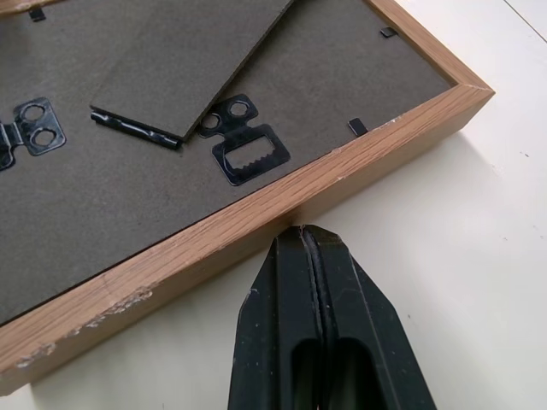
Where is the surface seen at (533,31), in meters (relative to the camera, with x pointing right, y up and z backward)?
(0.136, 0.089, -0.172)

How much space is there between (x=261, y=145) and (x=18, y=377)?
83 mm

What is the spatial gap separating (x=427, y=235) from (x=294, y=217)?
53mm

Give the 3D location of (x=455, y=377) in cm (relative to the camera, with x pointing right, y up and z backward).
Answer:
(5.4, -5.0, -9.7)

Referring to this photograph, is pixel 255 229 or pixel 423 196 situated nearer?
pixel 255 229

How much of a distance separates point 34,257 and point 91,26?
89 millimetres

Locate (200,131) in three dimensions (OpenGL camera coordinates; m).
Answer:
(-0.021, 0.022, -0.102)

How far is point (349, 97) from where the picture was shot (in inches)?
4.40

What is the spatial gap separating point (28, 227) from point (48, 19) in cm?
8.9

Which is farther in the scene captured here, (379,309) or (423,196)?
(423,196)

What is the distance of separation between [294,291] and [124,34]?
0.358 feet

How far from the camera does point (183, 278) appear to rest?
0.277ft

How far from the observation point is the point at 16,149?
0.098 m

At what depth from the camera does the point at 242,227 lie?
8.5cm

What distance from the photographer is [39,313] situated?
0.243 ft

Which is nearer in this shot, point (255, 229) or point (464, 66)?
point (255, 229)

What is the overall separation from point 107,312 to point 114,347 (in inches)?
0.97

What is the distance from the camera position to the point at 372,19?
0.131 m

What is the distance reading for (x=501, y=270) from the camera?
11.2cm

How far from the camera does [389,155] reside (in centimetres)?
10.2

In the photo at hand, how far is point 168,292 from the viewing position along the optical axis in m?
0.085
